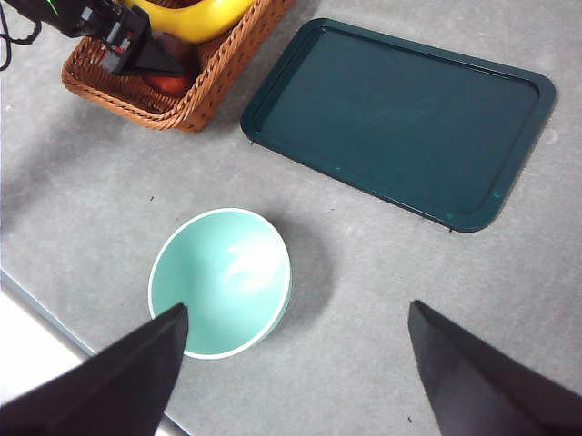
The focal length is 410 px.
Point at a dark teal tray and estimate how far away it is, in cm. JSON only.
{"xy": [427, 127], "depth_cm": 37.8}
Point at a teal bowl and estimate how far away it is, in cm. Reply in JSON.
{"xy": [223, 265], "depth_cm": 38.0}
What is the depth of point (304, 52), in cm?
45.0
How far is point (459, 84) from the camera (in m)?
0.385
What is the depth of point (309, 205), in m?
0.386
